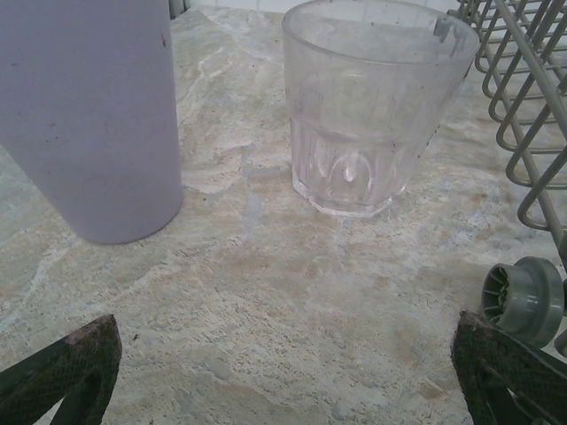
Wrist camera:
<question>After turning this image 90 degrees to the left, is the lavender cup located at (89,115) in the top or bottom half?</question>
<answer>bottom</answer>
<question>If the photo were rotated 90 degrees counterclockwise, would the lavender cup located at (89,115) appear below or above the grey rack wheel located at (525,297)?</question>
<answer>below</answer>
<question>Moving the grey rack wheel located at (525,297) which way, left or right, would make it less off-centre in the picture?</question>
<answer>left</answer>
